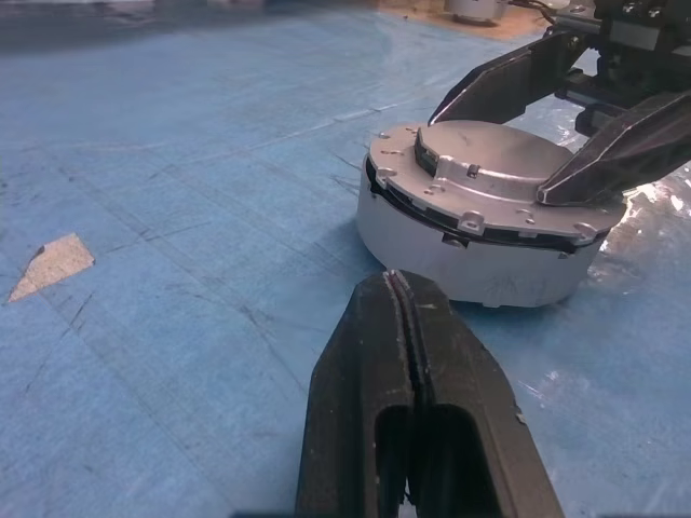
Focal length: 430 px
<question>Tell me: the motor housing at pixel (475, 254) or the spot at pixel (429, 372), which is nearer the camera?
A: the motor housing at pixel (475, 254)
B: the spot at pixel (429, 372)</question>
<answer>B</answer>
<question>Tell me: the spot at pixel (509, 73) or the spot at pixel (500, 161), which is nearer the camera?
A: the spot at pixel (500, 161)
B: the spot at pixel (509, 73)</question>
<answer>A</answer>
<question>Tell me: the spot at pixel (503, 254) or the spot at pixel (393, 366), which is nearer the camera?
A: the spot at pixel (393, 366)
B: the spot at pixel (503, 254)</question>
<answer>A</answer>
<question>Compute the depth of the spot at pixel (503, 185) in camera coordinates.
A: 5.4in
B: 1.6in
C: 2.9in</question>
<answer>A</answer>
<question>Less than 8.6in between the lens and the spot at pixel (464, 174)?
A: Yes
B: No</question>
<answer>A</answer>
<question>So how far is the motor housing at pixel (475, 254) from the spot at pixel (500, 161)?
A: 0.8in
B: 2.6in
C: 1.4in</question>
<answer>C</answer>
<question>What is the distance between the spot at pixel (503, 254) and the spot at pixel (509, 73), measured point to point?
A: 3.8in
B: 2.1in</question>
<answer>A</answer>
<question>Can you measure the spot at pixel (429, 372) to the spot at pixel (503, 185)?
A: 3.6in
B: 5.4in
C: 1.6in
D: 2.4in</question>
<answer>A</answer>
